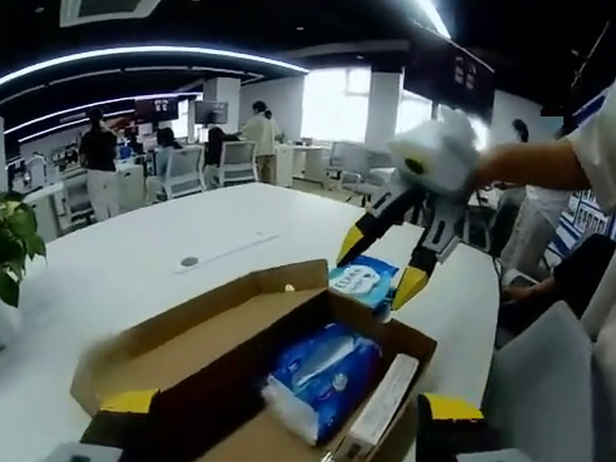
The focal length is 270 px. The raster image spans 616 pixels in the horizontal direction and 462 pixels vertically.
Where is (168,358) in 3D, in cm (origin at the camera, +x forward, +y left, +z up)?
(23.3, 15.2, -13.4)

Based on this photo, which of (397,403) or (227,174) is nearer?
(397,403)

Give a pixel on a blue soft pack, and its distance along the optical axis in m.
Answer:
[318, 381], 0.225 m

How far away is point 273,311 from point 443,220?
214mm

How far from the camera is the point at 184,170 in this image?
2.48 m

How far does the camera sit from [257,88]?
5532 mm

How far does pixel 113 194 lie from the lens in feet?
7.03

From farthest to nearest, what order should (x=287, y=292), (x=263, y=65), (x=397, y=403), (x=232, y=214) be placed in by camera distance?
1. (x=263, y=65)
2. (x=232, y=214)
3. (x=287, y=292)
4. (x=397, y=403)

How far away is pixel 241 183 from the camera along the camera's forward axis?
3080 millimetres

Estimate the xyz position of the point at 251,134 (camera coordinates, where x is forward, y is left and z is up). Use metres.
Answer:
(3.444, 0.763, 1.360)

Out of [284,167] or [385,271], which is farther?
[284,167]

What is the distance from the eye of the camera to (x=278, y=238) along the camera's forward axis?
0.68 m

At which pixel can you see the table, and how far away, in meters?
[193, 229], 0.710 meters

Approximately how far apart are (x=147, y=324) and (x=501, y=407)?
0.50 m

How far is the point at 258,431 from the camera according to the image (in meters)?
0.21

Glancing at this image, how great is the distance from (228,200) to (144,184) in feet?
7.27

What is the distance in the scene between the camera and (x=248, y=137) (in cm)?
345.8

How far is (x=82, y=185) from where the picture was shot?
2036 millimetres

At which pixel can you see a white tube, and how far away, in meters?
(383, 400), 0.199 meters

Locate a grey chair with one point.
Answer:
(544, 386)

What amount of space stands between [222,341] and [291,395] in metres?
0.09
